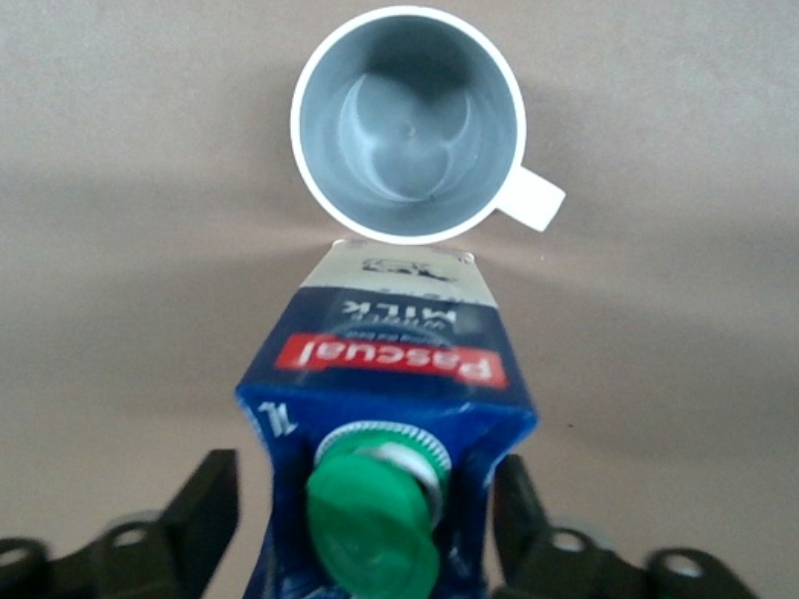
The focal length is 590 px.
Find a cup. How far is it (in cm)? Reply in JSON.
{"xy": [410, 125], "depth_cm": 29.5}
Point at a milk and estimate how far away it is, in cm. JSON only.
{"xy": [381, 391], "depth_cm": 13.5}
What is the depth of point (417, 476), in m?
0.13
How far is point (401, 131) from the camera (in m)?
0.30
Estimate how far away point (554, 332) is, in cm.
31.9
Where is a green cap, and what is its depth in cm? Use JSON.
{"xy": [375, 526], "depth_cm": 12.7}
